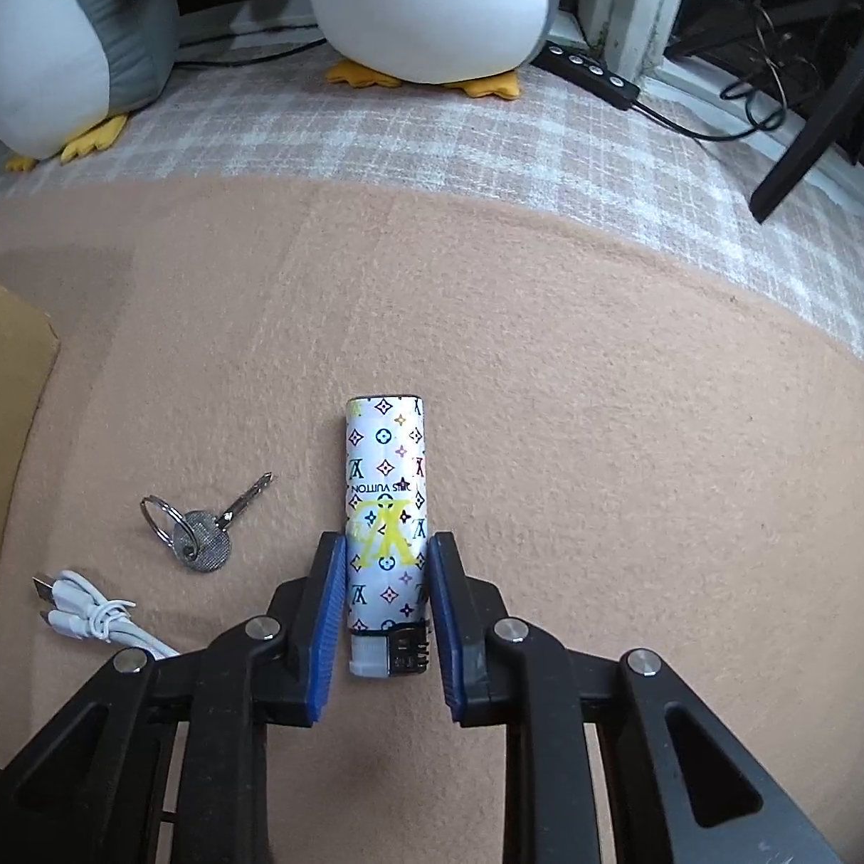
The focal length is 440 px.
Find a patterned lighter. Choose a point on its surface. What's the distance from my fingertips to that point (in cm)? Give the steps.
Where the fingertips would meet: at (389, 553), depth ≈ 12.9 cm
Patterned lighter: at (385, 502), depth ≈ 11.9 cm
Ahead = object depth - fingertip depth = 11.9 - 12.9 = -1.0 cm
Right of the fingertips ≈ -0.1 cm
Down from the fingertips ≈ -1.7 cm
Total distance = √(ahead² + right² + down²) = √((-1.0)² + (-0.1)² + (-1.7)²) = 2.0 cm
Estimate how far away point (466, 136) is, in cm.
16.9
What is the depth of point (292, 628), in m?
0.08
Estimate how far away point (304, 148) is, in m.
0.18
